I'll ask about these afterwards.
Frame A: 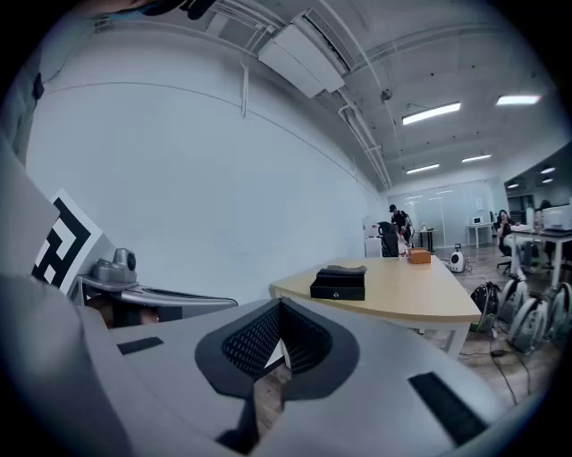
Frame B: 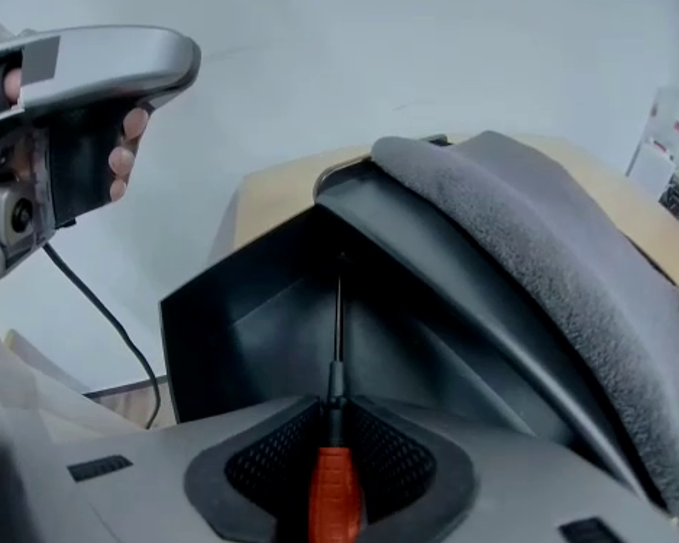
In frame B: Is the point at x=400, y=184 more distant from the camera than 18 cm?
No.
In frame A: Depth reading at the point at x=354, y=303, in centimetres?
Estimated at 45.9 cm.
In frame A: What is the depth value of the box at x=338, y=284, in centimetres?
Estimated at 64.3 cm.
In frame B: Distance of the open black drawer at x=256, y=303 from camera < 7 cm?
No.
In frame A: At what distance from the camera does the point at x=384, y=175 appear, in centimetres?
Roughly 348.4 cm from the viewpoint.
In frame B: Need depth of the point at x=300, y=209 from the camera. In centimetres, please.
Looks like 29.0 cm.
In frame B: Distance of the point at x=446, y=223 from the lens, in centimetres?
11.4 cm from the camera.
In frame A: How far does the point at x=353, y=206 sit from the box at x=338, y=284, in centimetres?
I'd say 186.3 cm.
